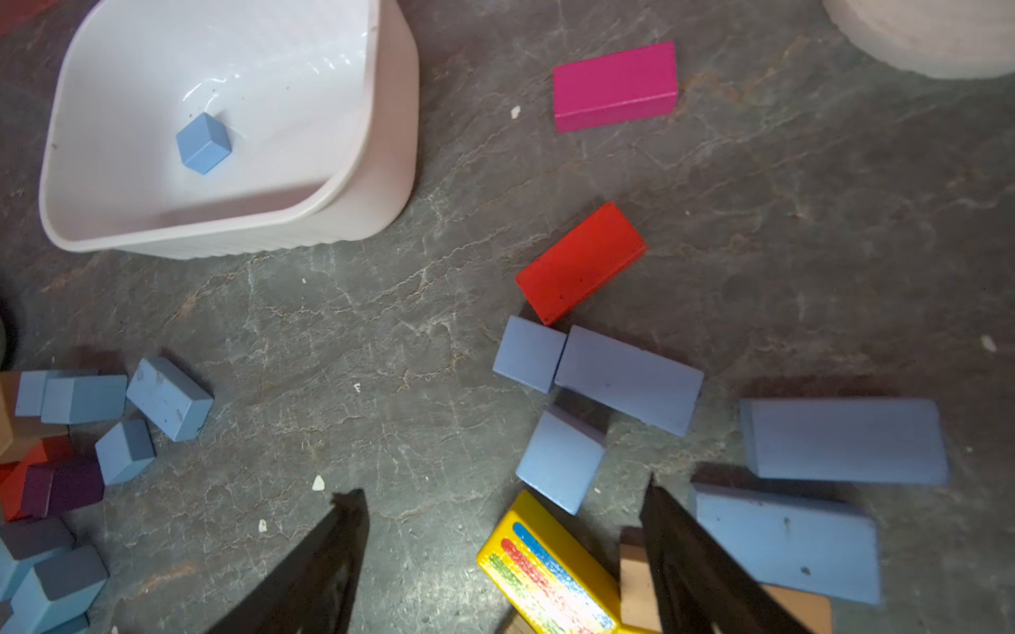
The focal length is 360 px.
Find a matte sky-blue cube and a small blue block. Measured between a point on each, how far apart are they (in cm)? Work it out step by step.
Matte sky-blue cube: at (565, 450), depth ≈ 15.4 cm
Small blue block: at (202, 139), depth ≈ 25.9 cm
Gap across the image ≈ 30.0 cm
Depth gap = 25.9 - 15.4 = 10.5 cm
Straight-line distance = √(gap across the image² + depth gap²) = √(30.0² + 10.5²) = 31.8 cm
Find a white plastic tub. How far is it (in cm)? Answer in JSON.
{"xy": [304, 73], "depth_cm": 25.9}
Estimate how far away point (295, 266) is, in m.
0.244
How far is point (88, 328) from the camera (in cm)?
29.6
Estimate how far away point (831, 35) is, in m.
0.171
